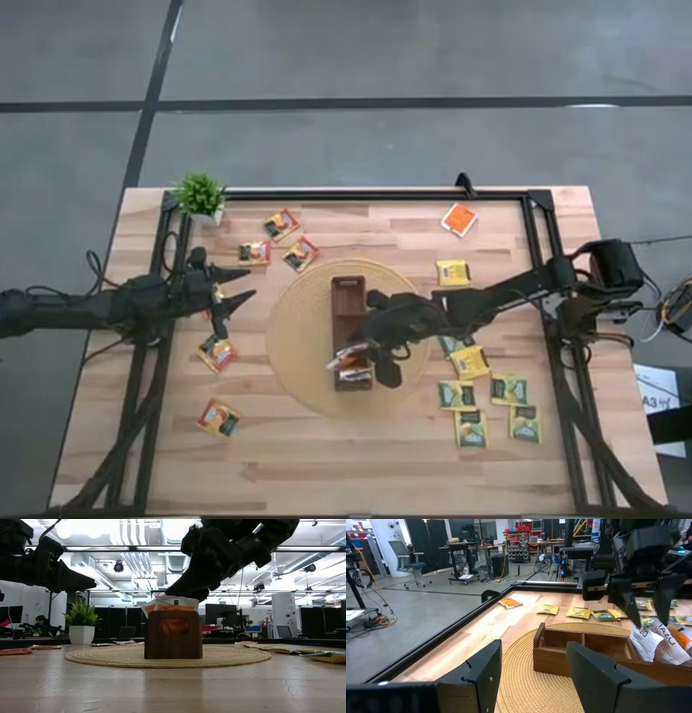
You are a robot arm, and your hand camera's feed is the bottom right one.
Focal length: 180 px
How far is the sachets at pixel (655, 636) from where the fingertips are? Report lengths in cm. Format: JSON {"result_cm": 24.6}
